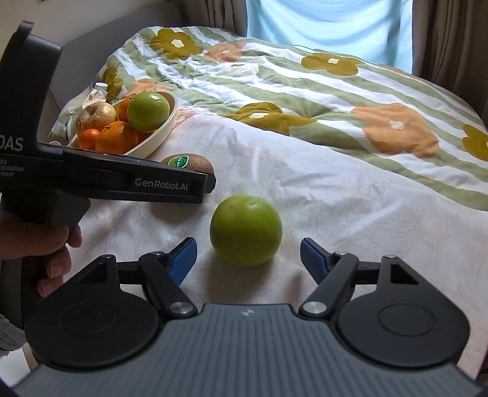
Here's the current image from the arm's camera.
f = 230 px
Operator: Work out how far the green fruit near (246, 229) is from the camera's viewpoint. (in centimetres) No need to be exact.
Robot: 14 cm
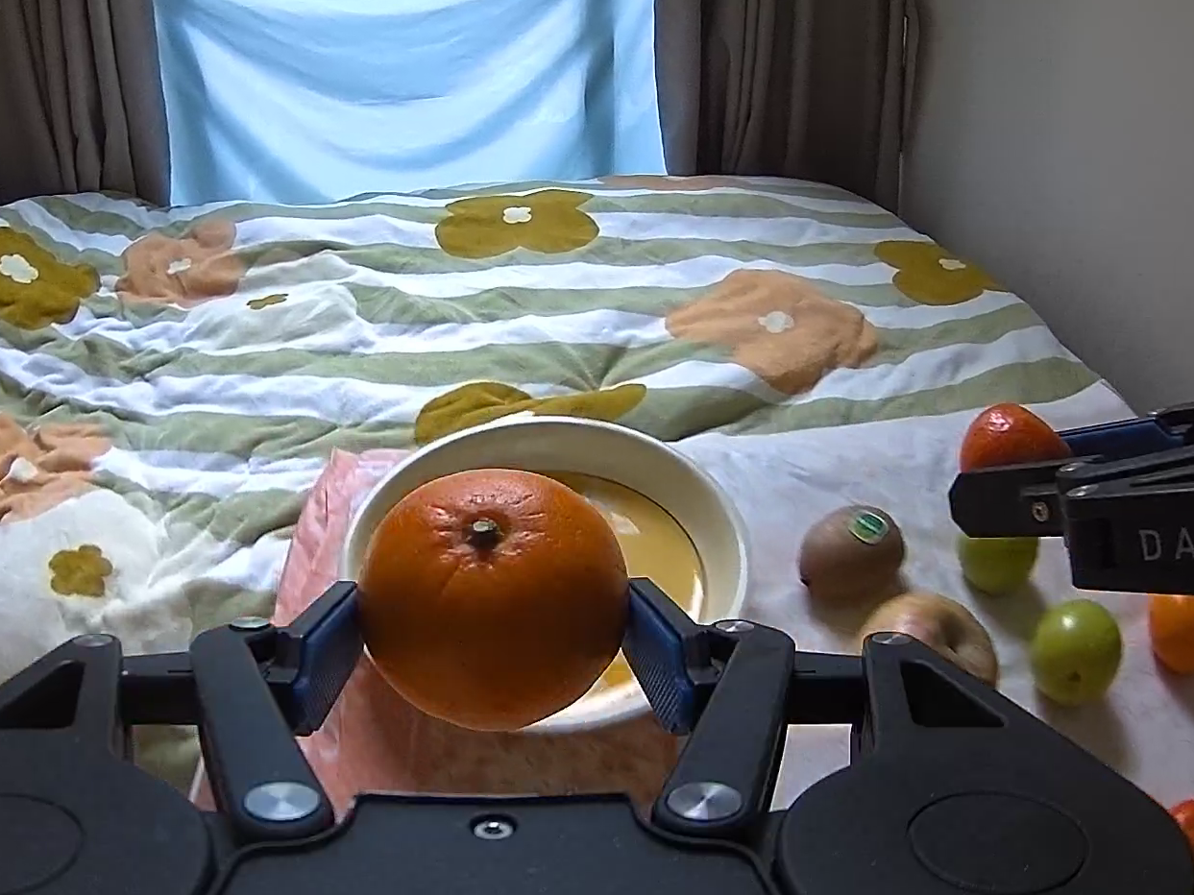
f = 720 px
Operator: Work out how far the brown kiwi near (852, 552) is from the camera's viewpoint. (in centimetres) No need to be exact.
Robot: 32 cm
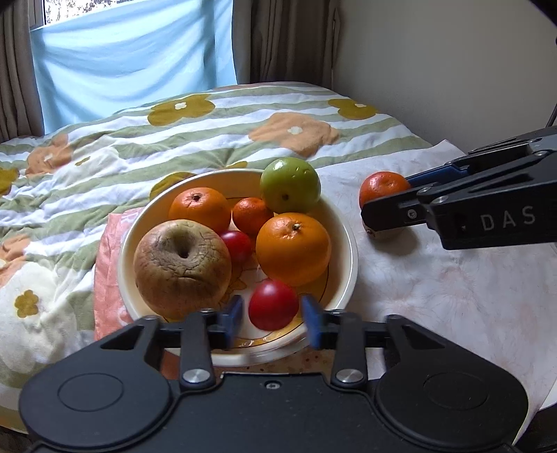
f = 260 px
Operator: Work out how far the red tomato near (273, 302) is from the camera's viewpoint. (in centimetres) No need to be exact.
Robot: 14 cm
